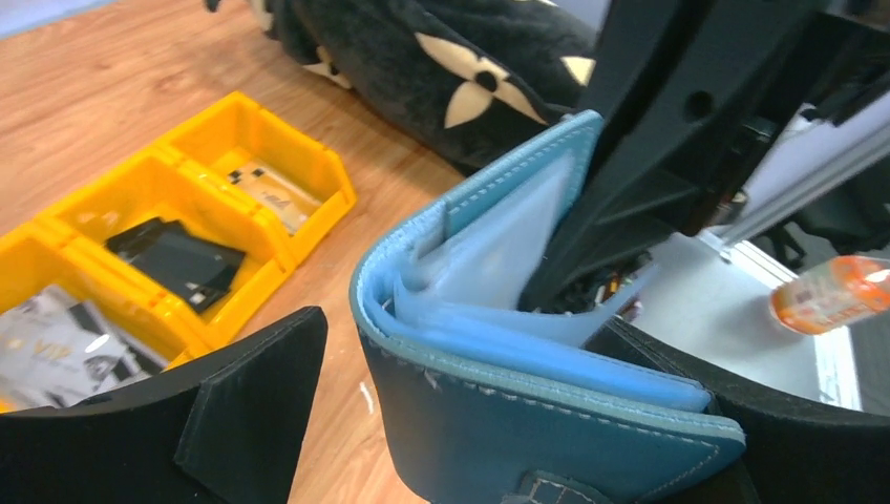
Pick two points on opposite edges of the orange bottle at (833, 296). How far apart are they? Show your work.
Actual span ≈ 10.6 cm
Edge pixels: (823, 264), (843, 326)
Span in pixels = √((843 - 823)² + (326 - 264)²) = 65 px
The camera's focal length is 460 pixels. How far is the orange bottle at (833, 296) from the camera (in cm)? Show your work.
Distance from the camera = focal length × actual span / span in pixels = 460 × 10.6 / 65 = 75.0 cm
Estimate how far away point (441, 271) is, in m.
0.093
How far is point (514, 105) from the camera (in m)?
0.535
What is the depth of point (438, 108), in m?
0.568
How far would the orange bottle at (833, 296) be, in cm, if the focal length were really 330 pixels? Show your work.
Distance from the camera = focal length × actual span / span in pixels = 330 × 10.6 / 65 = 53.8 cm
